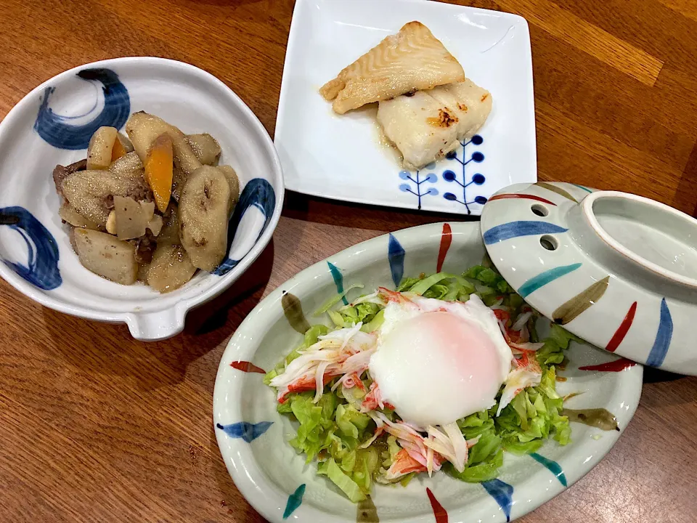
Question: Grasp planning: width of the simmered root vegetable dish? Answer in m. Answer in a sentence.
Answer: That'd be about 0.101 meters.

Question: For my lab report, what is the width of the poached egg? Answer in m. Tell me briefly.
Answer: 0.075 meters, roughly.

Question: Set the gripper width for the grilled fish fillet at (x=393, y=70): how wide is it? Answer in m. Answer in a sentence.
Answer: That'd be about 0.042 meters.

